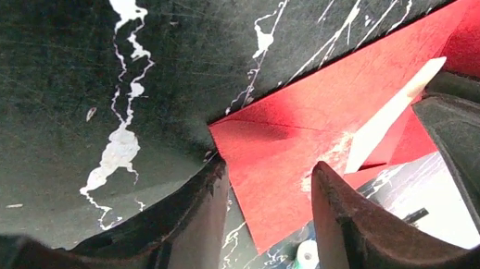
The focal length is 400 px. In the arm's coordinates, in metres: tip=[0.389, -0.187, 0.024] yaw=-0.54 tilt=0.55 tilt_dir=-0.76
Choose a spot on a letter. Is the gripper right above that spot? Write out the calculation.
Letter: pixel (393, 116)
Going straight down, the gripper lands at: (259, 150)
Offset right in the image ≈ 0.074 m
Offset up in the image ≈ -0.030 m, after correcting for the viewing angle (in raw pixels, the point is above the landing spot)
Image right, in the arm's axes = (cos(yaw), sin(yaw)) = (cos(-0.54), sin(-0.54)) = (0.858, -0.514)
Image up, in the arm's axes = (-sin(yaw), cos(yaw)) = (0.514, 0.858)
Move = offset right · image right + offset up · image up = 0.074 · (0.858, -0.514) + (-0.030) · (0.514, 0.858) = (0.048, -0.064) m
Target = tip + move = (0.389, -0.187) + (0.048, -0.064) = (0.437, -0.251) m
Length of the move = √(0.048² + (-0.064)²) = 0.080 m
Lined up (within 0.02 m)? 0.080 ≥ 0.02, so no
